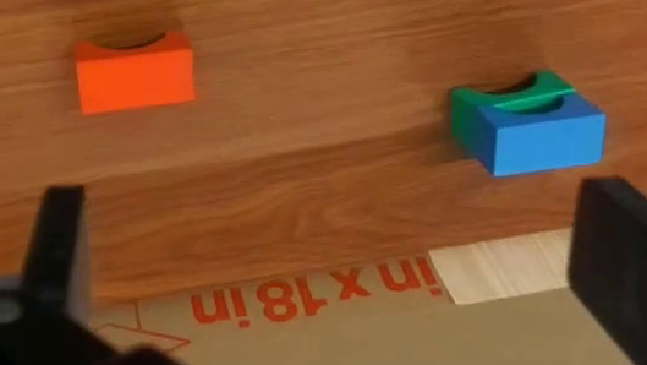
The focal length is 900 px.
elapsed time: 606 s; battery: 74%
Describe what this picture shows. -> A few colored blocks with curved notches sit on a wood-grain surface near a piece of printed brown cardboard, with dark gripper fingers at the sides.
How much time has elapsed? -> The elapsed time is 606 s.
How far away from the viewer does the point at (x=147, y=180) sit (meters)? Leave out the unit. -> 0.52
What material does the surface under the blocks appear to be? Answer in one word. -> Wood
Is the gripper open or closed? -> The gripper is open, with its fingers spread wide apart.
